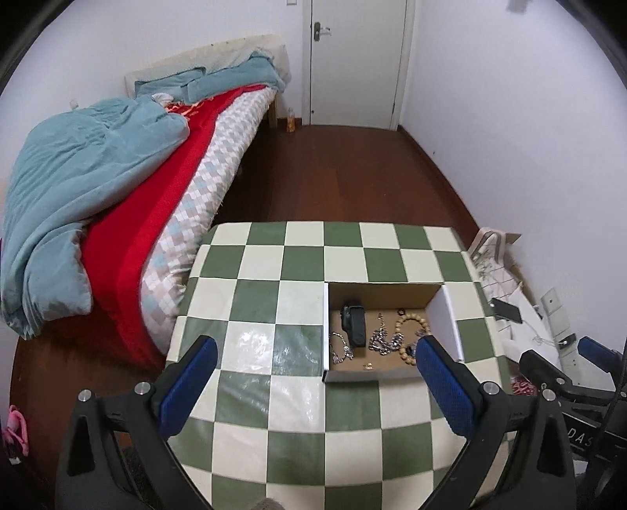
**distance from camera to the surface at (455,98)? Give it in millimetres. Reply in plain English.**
Maybe 1052 mm.

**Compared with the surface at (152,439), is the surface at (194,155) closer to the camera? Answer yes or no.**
no

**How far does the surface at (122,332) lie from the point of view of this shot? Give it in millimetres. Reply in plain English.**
379 mm or so.

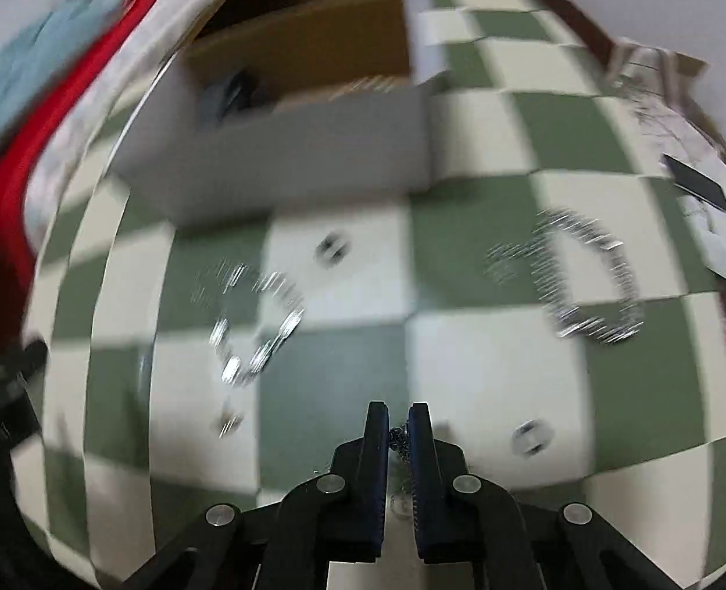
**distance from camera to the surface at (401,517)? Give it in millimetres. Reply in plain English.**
Maybe 131 mm.

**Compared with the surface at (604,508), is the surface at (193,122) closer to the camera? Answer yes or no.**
no

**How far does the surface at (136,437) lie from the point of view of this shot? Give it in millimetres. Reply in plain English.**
170 mm or so.

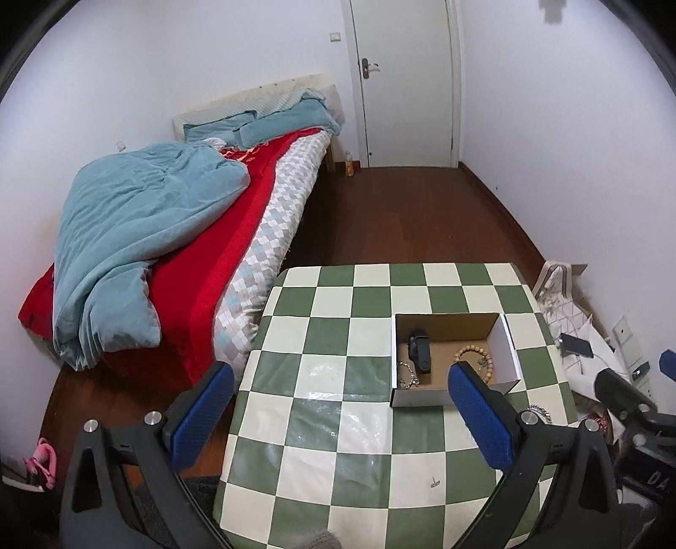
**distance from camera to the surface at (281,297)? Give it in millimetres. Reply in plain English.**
Maybe 534 mm.

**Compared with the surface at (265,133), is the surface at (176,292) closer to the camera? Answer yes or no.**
yes

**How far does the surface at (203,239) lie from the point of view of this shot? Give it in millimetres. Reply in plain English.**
647 mm or so.

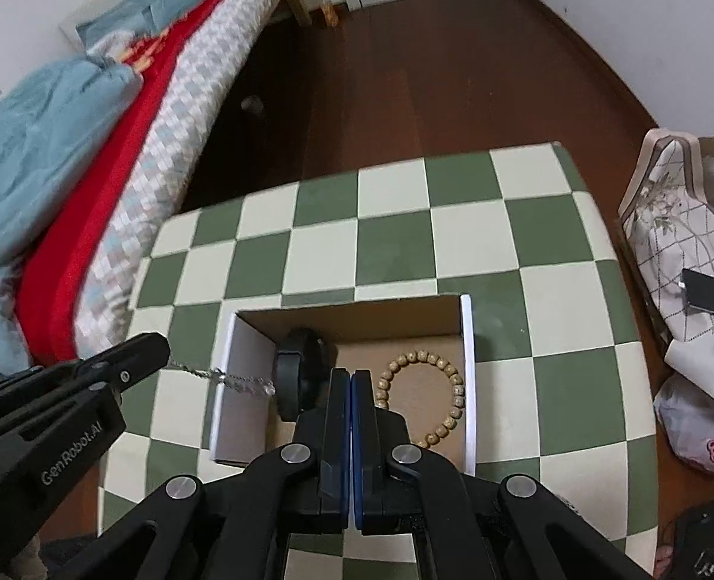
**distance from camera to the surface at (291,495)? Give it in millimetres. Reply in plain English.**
Maybe 69 mm.

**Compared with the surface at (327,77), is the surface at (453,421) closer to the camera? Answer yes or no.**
yes

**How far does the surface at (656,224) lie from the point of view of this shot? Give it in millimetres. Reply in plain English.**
496 mm or so.

